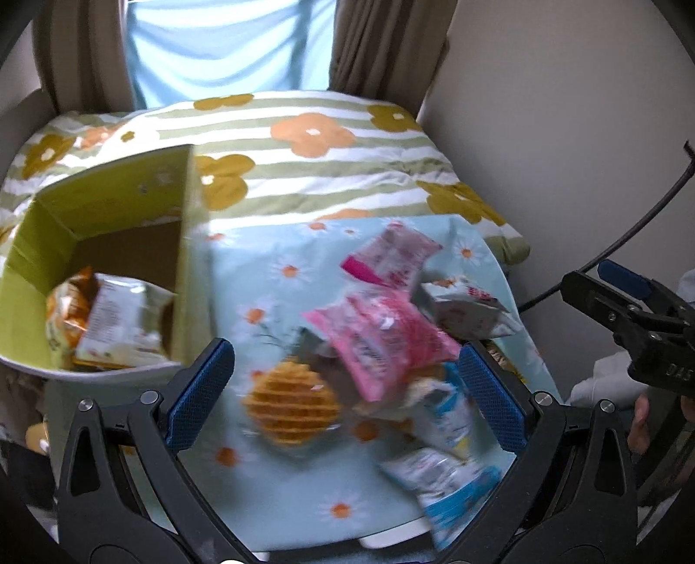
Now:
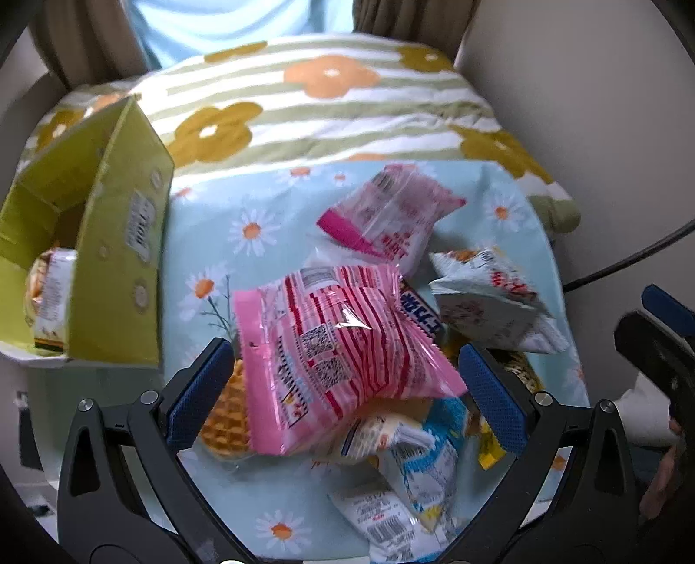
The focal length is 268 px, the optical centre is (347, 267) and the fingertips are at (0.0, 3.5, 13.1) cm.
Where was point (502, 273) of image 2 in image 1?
[474, 289]
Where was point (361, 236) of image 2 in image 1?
[374, 274]
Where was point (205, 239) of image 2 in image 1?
[249, 277]
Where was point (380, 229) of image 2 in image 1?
[387, 269]
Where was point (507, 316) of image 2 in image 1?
[480, 315]
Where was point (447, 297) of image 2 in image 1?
[443, 304]
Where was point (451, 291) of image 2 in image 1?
[445, 300]
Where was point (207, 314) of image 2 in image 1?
[260, 335]
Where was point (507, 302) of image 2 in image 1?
[479, 305]
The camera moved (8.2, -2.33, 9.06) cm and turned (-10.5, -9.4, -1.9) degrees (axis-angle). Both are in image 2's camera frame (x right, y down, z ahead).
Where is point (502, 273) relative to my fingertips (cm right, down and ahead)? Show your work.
Same point in image 1: (474, 289)
Lens distortion: noticeable, but triangulation still works here
With the camera's turn undone = (474, 289) rotated by (10.5, 9.4, 1.9) degrees = (533, 245)
Disparity in x = 533 − 502 = 31 px
Pixels from centre = 533 − 347 = 186 px
Depth = (focal length × move right − pixels from centre × move ahead) / disparity = (268 × 8.2 − 186 × 9.06) / 31 = (2197.6 − 1685.16) / 31 = 512.44 / 31 = 16.5 cm
Right of the camera ≈ 10.8 cm
Down from the camera ≈ 0.5 cm
Offset = (right, down, depth) − fingertips = (10.8, 0.5, 16.5) − (0.0, 3.5, 13.1) = (10.8, -3.0, 3.4) cm
Between the fingers? no
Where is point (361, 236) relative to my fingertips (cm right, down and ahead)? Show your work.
Same point in image 1: (374, 274)
Lens distortion: small
With the camera's turn undone = (374, 274) rotated by (10.5, 9.4, 1.9) degrees = (421, 226)
Disparity in x = 421 − 361 = 60 px
Pixels from centre = 421 − 347 = 74 px
Depth = (focal length × move right − pixels from centre × move ahead) / disparity = (268 × 8.2 − 74 × 9.06) / 60 = (2197.6 − 670.44) / 60 = 1527.16 / 60 = 25.5 cm
Right of the camera = (x − centre x) × depth / focal length = (361 − 347) × 25.5 / 268 = 1.3 cm
Down from the camera = (y − centre y) × depth / focal length = (236 − 267) × 25.5 / 268 = -2.9 cm
Offset = (right, down, depth) − fingertips = (1.3, -2.9, 25.5) − (0.0, 3.5, 13.1) = (1.3, -6.4, 12.4) cm
Between the fingers? no
